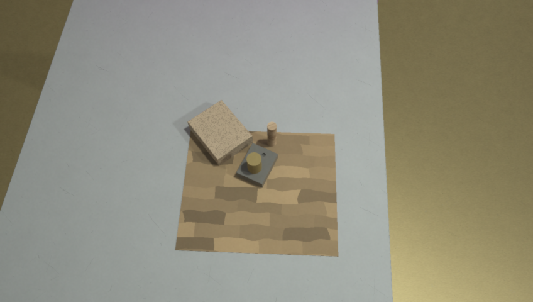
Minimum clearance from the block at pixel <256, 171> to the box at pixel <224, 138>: 0.3 inches
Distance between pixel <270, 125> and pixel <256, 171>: 3.8 inches
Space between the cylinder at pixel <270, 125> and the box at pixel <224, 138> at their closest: 1.2 inches
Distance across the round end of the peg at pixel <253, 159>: 1.2 inches
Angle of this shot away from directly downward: 25°
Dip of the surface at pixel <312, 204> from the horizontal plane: 0°
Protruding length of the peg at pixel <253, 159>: 1.6 inches
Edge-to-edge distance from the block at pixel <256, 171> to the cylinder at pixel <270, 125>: 0.7 inches
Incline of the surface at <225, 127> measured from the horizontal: 0°
